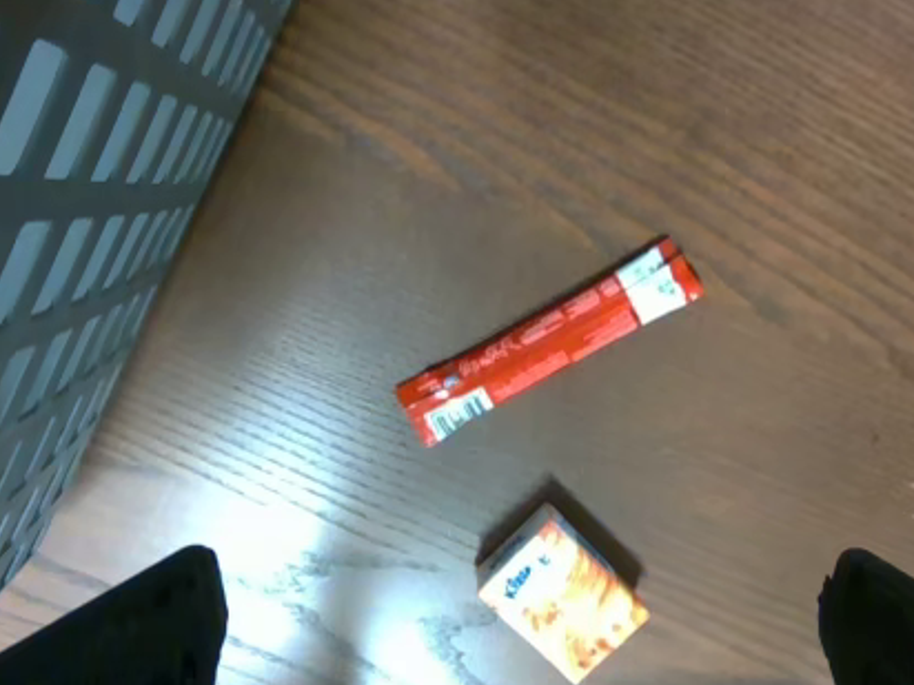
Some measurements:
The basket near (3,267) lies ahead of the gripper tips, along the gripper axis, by 7.0 cm.
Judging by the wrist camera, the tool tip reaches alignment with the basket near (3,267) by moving up.
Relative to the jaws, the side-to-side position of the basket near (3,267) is 10.8 cm left.
